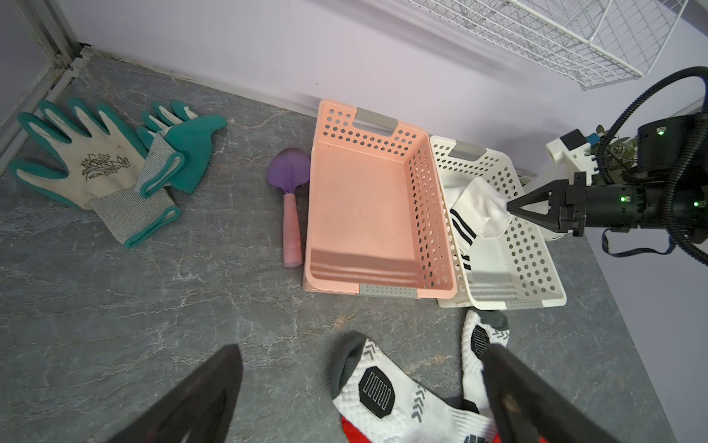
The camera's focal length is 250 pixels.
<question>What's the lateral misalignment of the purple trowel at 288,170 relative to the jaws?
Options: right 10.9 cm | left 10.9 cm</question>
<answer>left 10.9 cm</answer>
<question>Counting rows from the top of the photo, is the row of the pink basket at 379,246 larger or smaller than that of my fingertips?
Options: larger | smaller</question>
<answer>smaller</answer>
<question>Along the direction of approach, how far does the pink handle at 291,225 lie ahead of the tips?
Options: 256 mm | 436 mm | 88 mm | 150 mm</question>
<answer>256 mm</answer>
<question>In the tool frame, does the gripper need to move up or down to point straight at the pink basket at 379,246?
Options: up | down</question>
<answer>down</answer>
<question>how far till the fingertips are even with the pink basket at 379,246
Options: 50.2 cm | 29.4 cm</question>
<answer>29.4 cm</answer>
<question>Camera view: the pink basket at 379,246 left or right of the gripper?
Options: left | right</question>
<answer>right</answer>
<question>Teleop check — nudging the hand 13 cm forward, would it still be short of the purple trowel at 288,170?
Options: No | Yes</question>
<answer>Yes</answer>
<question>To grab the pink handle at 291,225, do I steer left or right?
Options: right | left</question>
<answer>left</answer>
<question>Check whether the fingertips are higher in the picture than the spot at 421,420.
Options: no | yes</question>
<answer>yes</answer>
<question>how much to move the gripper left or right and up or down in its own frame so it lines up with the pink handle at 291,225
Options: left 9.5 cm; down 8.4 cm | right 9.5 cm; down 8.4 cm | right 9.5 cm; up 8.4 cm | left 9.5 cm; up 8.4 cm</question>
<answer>left 9.5 cm; down 8.4 cm</answer>
